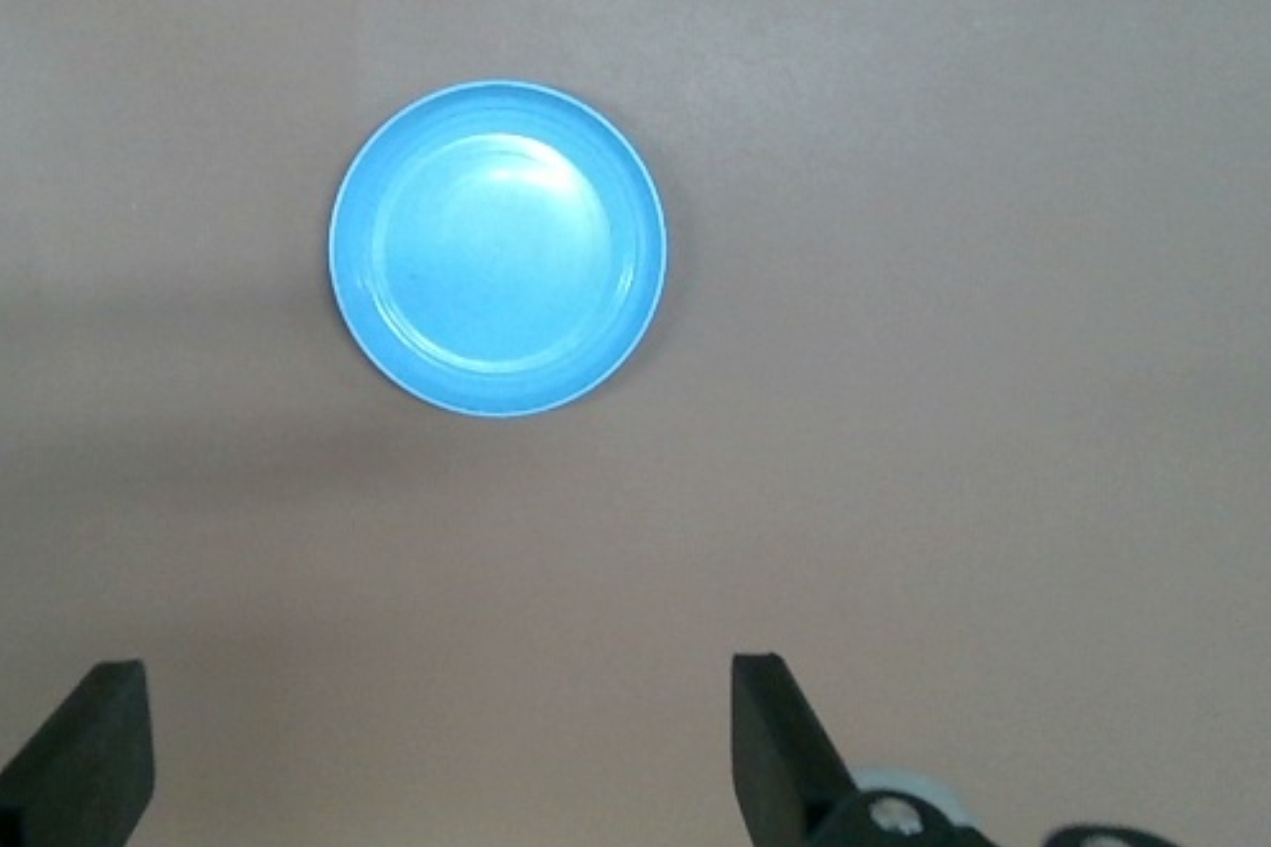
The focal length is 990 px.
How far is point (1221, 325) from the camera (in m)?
0.601
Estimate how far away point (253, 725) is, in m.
0.650
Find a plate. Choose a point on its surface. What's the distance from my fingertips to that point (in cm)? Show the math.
Where the fingertips would meet: at (441, 672), depth ≈ 16.4 cm
Plate: at (496, 225), depth ≈ 59.3 cm
Forward = object depth − fingertip depth = 59.3 − 16.4 = 42.9 cm
Right of the fingertips ≈ 0.5 cm
Down from the fingertips ≈ -11.2 cm
Distance = √(forward² + right² + down²) = √(42.9² + 0.5² + (-11.2)²) = 44.3 cm
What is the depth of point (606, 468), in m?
0.621
